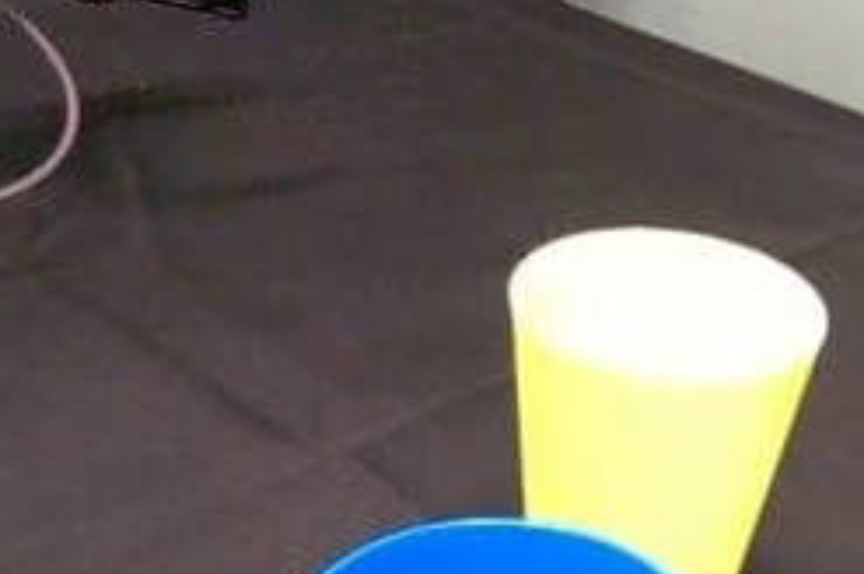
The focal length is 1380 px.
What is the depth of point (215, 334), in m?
0.420
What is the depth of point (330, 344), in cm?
41.7
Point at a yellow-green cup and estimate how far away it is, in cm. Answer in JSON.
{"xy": [669, 341], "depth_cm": 30.7}
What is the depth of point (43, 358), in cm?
40.3
